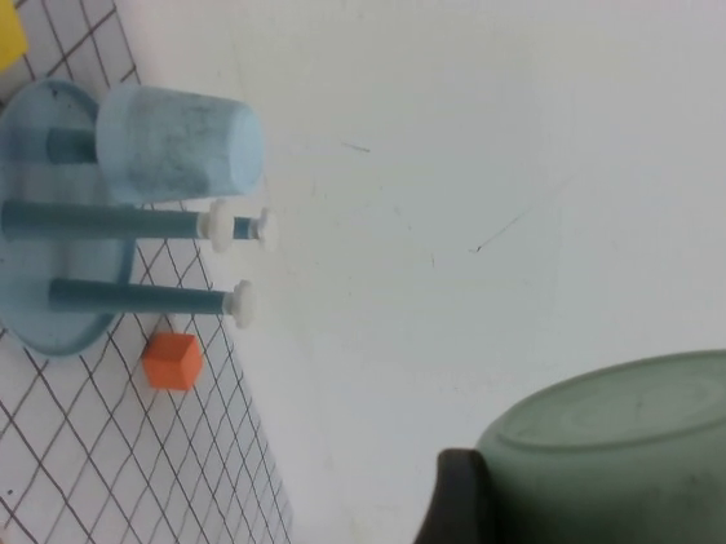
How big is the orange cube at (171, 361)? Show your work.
True size ≈ 5.4 cm
Edge pixels: (142, 359), (201, 363)
Size in pixels = √((201 - 142)² + (363 - 359)²) = 59 px
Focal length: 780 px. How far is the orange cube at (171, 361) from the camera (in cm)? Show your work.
Distance from the camera = focal length × true size / size in pixels = 780 × 5.4 / 59 = 71.4 cm
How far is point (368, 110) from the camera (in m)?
0.64
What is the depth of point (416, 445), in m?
0.93
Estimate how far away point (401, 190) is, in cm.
69.1
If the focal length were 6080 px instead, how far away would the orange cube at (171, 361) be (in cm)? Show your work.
Distance from the camera = focal length × true size / size in pixels = 6080 × 5.4 / 59 = 556.5 cm
